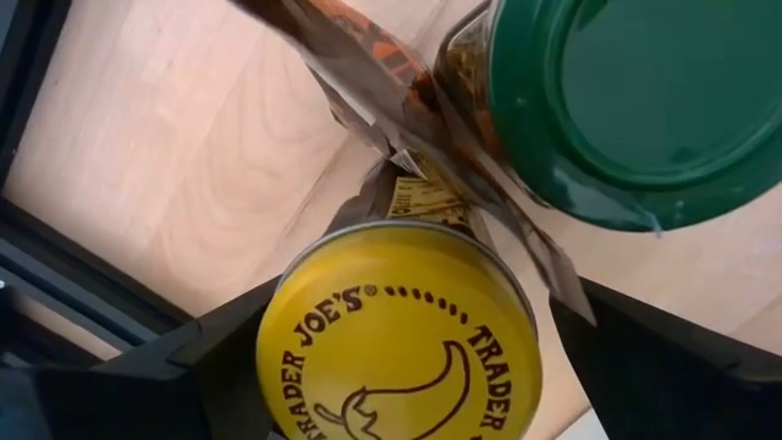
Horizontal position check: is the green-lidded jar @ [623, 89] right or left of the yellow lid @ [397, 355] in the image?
Right
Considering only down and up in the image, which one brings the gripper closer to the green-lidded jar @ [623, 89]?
Up
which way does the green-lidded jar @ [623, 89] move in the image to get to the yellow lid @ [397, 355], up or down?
Down
